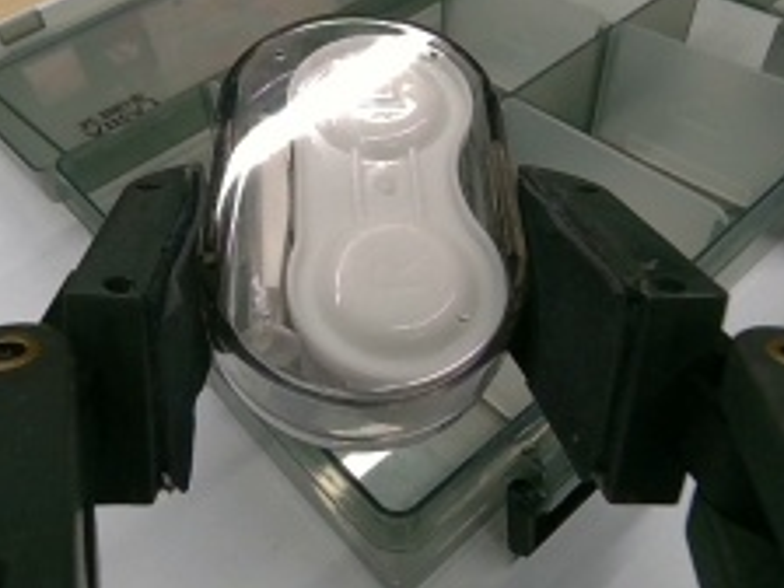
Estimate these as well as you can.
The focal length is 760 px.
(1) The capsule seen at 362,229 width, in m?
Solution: approx. 0.038 meters
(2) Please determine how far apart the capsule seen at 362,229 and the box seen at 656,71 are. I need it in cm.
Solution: approx. 15.7 centimeters
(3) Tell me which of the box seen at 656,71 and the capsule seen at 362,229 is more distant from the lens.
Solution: the box
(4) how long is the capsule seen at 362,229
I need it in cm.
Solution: approx. 5.6 centimeters
